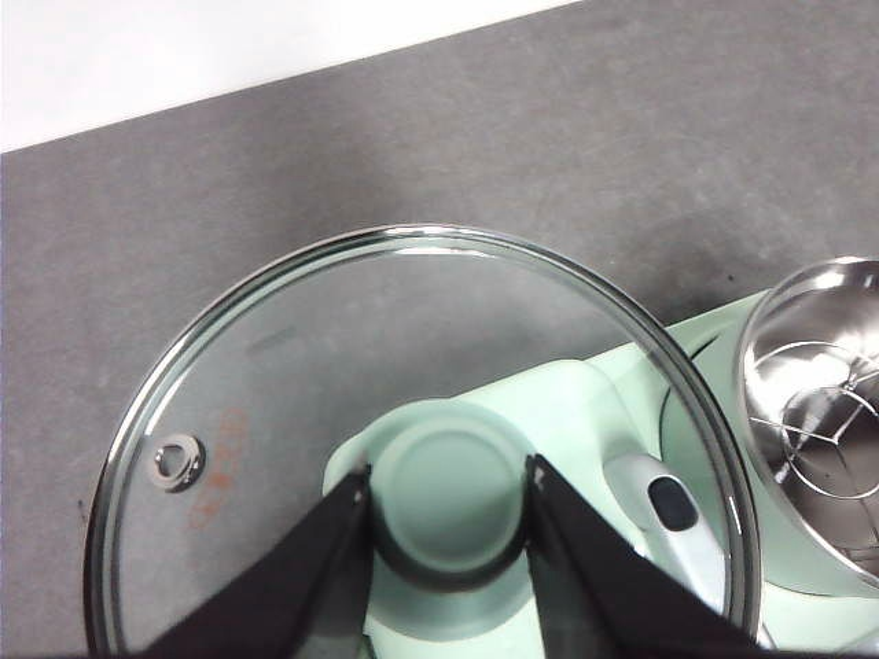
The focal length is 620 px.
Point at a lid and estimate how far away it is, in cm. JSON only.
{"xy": [419, 349], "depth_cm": 41.0}
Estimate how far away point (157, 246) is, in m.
0.44
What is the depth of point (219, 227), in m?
0.45
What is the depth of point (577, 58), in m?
0.54
